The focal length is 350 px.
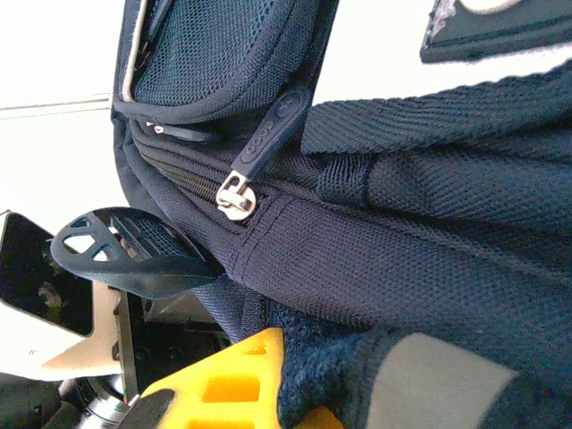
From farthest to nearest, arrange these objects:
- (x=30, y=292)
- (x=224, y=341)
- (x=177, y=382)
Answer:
(x=224, y=341)
(x=30, y=292)
(x=177, y=382)

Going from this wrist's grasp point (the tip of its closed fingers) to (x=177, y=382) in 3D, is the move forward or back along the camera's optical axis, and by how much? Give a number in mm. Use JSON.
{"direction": "back", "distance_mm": 27}

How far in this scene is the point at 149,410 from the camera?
0.057m

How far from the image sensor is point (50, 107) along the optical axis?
2.508 feet

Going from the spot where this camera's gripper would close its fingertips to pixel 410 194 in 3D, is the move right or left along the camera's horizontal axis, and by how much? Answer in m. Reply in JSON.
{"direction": "right", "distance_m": 0.029}

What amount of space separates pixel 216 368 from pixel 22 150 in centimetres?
86.2

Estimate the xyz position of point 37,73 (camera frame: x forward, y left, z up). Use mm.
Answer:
(646, 459, 266)

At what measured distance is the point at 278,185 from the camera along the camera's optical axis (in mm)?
119

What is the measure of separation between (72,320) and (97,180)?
757mm

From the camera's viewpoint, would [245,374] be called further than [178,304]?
No

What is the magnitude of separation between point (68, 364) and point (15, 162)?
0.748 meters

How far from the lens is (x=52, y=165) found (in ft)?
2.467

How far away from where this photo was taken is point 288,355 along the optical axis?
0.253 ft

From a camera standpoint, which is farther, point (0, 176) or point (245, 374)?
point (0, 176)

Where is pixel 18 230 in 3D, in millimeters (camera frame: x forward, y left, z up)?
(130, 100, -5)

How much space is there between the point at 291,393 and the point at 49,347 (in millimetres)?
120

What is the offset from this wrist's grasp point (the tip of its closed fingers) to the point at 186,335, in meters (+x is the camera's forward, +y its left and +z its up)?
(0.071, 0.047, -0.020)

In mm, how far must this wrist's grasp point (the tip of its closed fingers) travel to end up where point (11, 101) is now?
865

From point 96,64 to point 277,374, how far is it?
0.789 meters

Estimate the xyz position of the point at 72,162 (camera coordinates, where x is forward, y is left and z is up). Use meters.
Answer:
(0.776, 0.473, 0.122)

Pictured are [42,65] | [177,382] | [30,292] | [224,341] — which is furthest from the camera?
[42,65]

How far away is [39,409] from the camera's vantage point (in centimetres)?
17.0

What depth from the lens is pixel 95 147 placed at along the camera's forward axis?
806mm

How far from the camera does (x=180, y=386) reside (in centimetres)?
6.5

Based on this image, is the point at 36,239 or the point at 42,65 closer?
the point at 36,239

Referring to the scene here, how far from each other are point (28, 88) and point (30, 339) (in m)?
0.747

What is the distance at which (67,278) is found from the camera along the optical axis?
0.465 feet
